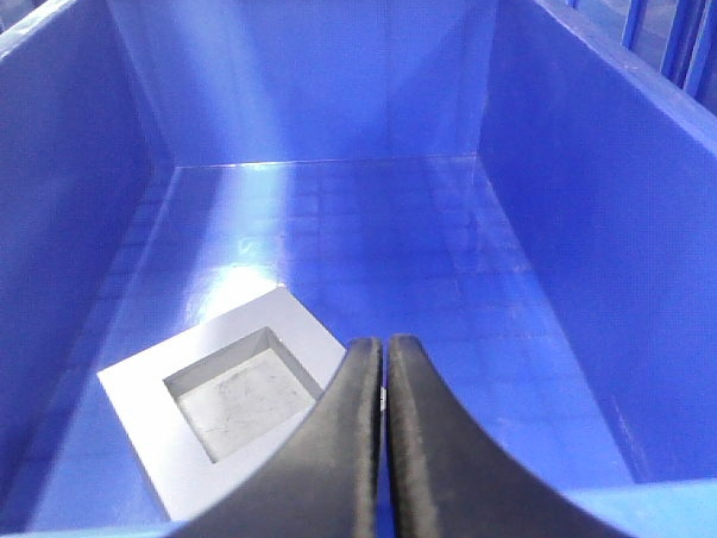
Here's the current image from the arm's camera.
### Lateral shift needed to align the end effector with the gray block @ (x=225, y=401)?
A) left 6.6 cm B) right 6.6 cm
A

### How far forward must the end effector still travel before its fingertips draw even with the gray block @ (x=225, y=401)?
A) 11.1 cm B) 43.6 cm C) 17.5 cm D) 27.7 cm
A

### Point the gripper at the gray block @ (x=225, y=401): going by the camera picture, up or down?
A) up B) down
B

